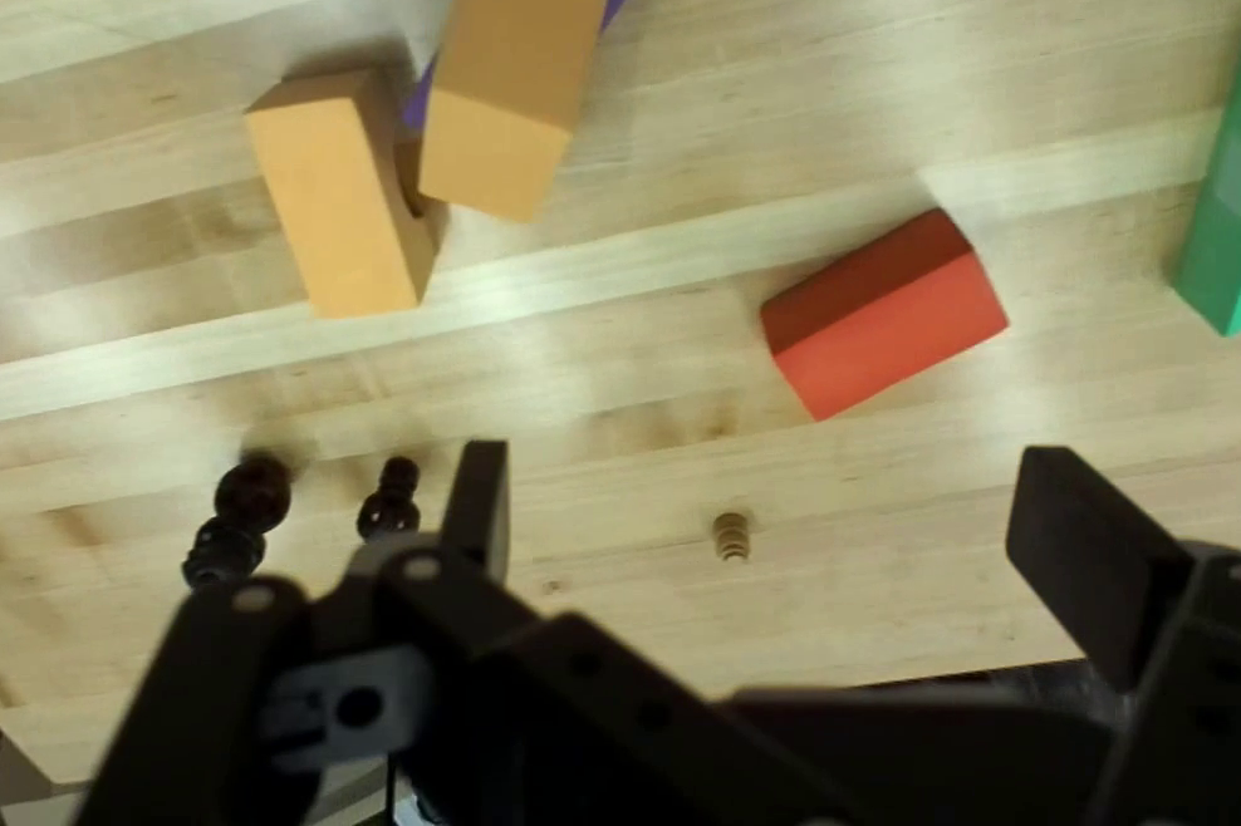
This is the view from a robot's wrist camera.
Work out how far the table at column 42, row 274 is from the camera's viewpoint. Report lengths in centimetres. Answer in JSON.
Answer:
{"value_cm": 36.4}
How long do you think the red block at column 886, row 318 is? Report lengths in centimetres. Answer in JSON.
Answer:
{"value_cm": 7.5}
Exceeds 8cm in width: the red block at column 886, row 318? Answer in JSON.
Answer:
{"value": false}
